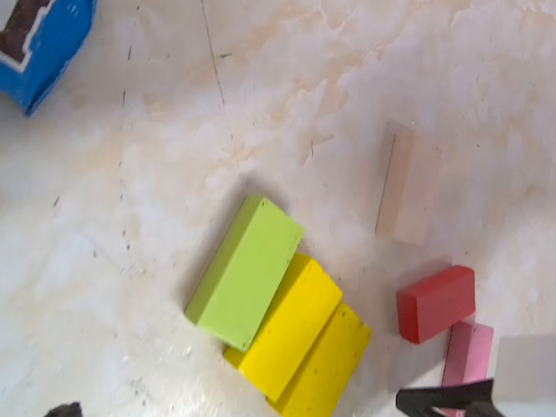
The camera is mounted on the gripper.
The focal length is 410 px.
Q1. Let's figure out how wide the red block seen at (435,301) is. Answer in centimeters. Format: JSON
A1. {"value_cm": 3.4}

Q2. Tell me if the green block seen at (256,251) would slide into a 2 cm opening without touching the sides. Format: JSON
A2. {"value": false}

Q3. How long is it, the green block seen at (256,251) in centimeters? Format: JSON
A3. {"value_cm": 6.0}

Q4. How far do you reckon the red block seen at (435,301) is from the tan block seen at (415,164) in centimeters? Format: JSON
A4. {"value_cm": 8.2}

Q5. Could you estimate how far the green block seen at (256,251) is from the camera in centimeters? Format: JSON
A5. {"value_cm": 18.5}

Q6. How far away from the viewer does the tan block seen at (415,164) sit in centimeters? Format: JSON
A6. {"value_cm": 25.6}

